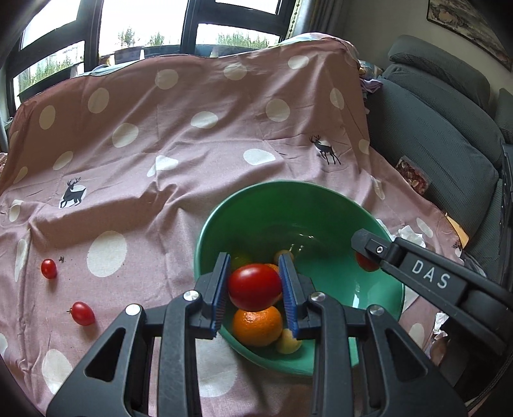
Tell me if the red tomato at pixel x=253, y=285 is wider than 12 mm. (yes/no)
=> yes
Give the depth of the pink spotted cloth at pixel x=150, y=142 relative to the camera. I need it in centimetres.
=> 35.5 cm
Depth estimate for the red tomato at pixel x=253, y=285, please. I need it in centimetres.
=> 9.5 cm
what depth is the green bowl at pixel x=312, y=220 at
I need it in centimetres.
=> 24.4 cm
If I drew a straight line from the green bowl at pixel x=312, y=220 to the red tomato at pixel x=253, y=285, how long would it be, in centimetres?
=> 16.7 cm
